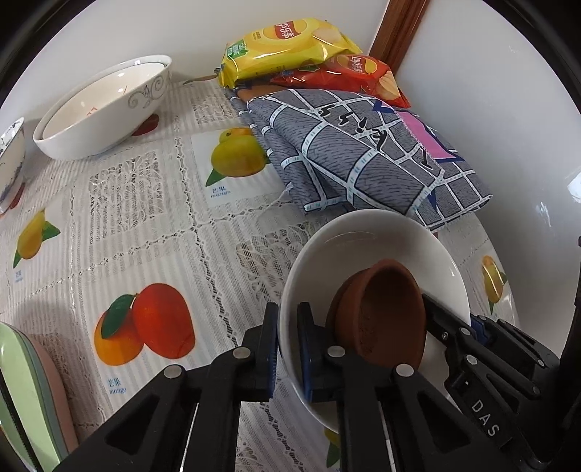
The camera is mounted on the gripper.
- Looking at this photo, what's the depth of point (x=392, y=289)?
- 11.8 centimetres
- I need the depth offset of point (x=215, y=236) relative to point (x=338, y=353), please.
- 8.1 centimetres
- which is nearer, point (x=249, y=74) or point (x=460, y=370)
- point (x=460, y=370)
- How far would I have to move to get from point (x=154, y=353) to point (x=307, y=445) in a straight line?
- 12.0 centimetres
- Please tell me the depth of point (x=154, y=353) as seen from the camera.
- 11.8 centimetres
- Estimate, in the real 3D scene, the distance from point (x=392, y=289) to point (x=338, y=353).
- 6.0 centimetres
